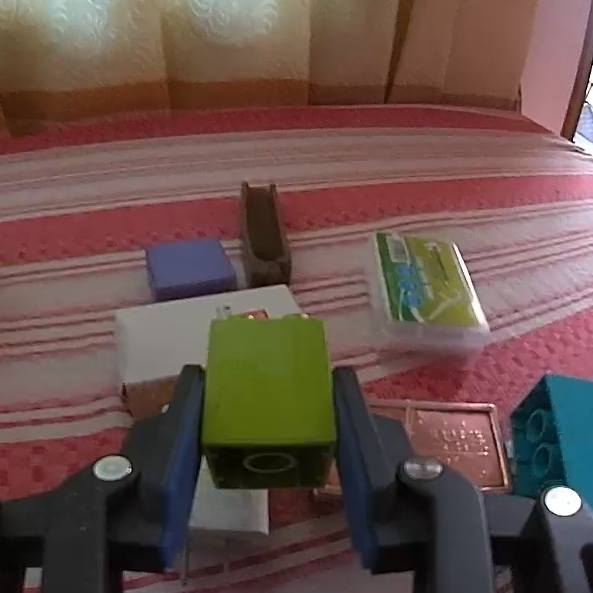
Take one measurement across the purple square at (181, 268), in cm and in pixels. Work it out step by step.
Real span ~ 4.0 cm
Opposite edges: (148, 273), (230, 263)
Apparent span = sqrt((230 - 148)**2 + (273 - 263)**2) = 83 px
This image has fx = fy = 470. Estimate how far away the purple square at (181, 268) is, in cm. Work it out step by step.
Distance from the camera = focal length * real span / apparent span = 470 * 4.0 / 83 = 22.7 cm
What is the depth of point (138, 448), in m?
0.085
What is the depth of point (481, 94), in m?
0.582
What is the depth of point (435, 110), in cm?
54.3
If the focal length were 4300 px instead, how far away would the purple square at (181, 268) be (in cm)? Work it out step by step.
Distance from the camera = focal length * real span / apparent span = 4300 * 4.0 / 83 = 207.2 cm
